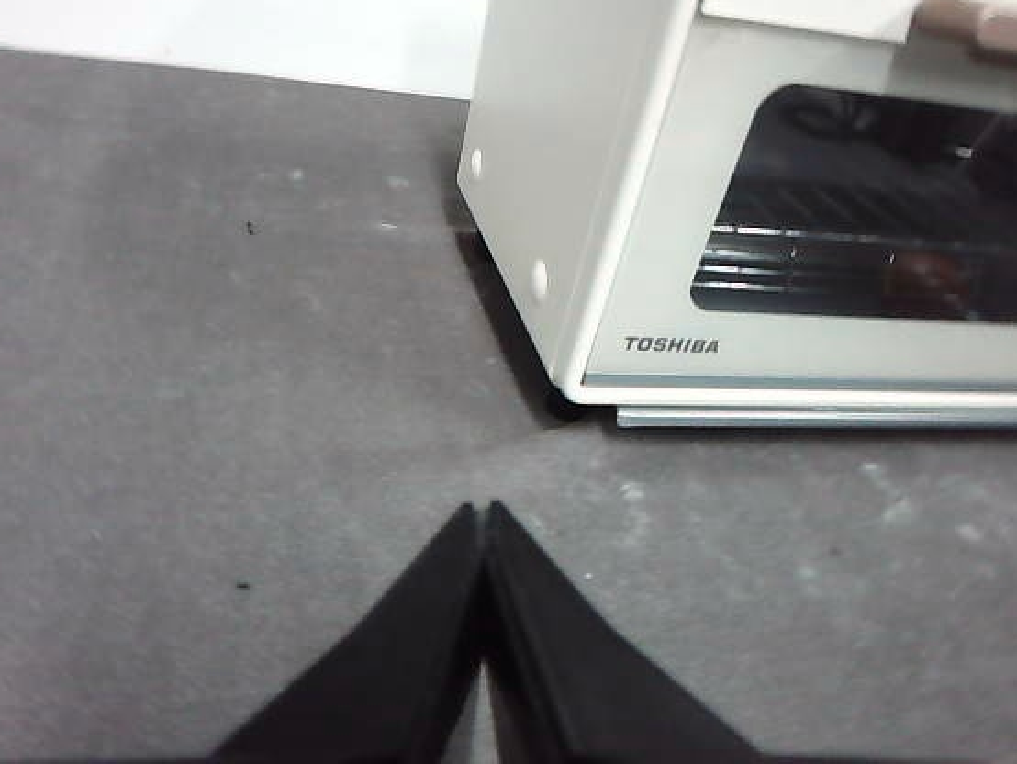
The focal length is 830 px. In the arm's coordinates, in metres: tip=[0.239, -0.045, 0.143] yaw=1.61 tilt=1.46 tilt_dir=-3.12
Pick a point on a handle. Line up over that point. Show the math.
Handle: pixel (990, 28)
Where the gripper would land: below the image
Error right in the image ≈ 0.137 m
Error up in the image ≈ 0.162 m
Image right, in the arm's axes = (cos(yaw), sin(yaw)) = (cos(1.61), sin(1.61)) = (-0.039, 0.999)
Image up, in the arm's axes = (-sin(yaw), cos(yaw)) = (-0.999, -0.039)
Move = error right × image right + error up × image up = 0.137 × (-0.039, 0.999) + 0.162 × (-0.999, -0.039) = (-0.167, 0.131) m
New position = tip + move = (0.239, -0.045) + (-0.167, 0.131) = (0.072, 0.086) m
Length of the move = √((-0.167)² + 0.131²) = 0.212 m
Lined up to begin with (within 0.02 m)? 0.212 ≥ 0.02, so no
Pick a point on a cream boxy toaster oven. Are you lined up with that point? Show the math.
Cream boxy toaster oven: pixel (647, 193)
Where the gripper would land: below the image
Error right in the image ≈ 0.055 m
Error up in the image ≈ 0.175 m
Image right, in the arm's axes = (cos(yaw), sin(yaw)) = (cos(1.61), sin(1.61)) = (-0.039, 0.999)
Image up, in the arm's axes = (-sin(yaw), cos(yaw)) = (-0.999, -0.039)
Move = error right × image right + error up × image up = 0.055 × (-0.039, 0.999) + 0.175 × (-0.999, -0.039) = (-0.177, 0.048) m
New position = tip + move = (0.239, -0.045) + (-0.177, 0.048) = (0.062, 0.003) m
Length of the move = √((-0.177)² + 0.048²) = 0.183 m
Lined up (within 0.02 m)? 0.183 ≥ 0.02, so no
